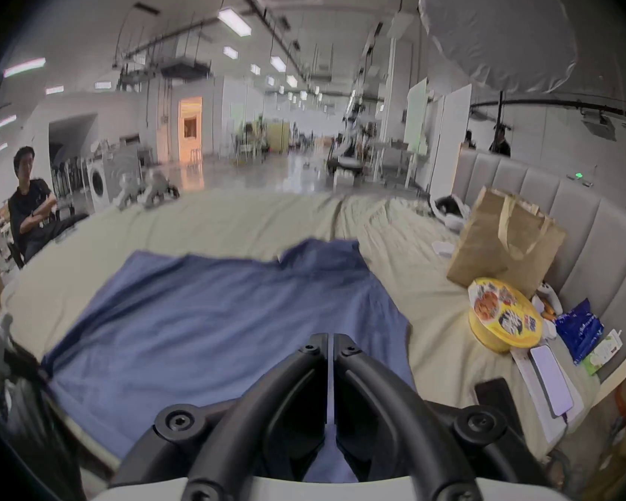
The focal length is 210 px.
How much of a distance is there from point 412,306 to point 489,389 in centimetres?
21.9

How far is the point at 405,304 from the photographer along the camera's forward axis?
386mm

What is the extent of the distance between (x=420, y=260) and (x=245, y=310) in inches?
17.64

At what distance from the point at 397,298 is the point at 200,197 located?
96.7 cm

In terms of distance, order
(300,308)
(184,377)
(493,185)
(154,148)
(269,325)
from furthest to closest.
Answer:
(154,148) → (493,185) → (300,308) → (269,325) → (184,377)

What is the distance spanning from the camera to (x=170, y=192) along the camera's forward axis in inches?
36.53

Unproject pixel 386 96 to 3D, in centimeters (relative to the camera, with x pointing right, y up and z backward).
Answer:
(187.7, 414.7, -447.9)

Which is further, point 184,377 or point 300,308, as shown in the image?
point 300,308

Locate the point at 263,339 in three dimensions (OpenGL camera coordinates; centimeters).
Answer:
(-8.0, -13.8, -31.0)

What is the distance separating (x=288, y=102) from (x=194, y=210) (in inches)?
275.74

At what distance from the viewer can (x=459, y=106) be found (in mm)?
1870

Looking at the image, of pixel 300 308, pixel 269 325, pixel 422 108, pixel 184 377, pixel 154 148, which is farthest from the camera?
pixel 154 148

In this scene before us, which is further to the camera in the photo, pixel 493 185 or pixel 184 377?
pixel 493 185

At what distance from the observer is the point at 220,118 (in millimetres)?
5544

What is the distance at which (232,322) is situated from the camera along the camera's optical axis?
330 mm

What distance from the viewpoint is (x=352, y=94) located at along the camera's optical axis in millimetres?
5653

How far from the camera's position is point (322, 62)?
17.316 feet

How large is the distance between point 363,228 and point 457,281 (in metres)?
0.347

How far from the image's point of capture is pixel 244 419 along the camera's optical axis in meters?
0.047

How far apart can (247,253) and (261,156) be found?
19.770 ft

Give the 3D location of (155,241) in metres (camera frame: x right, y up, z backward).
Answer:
(-0.486, 0.025, -0.541)

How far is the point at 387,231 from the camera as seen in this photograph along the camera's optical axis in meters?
0.670

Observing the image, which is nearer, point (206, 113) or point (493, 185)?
point (493, 185)
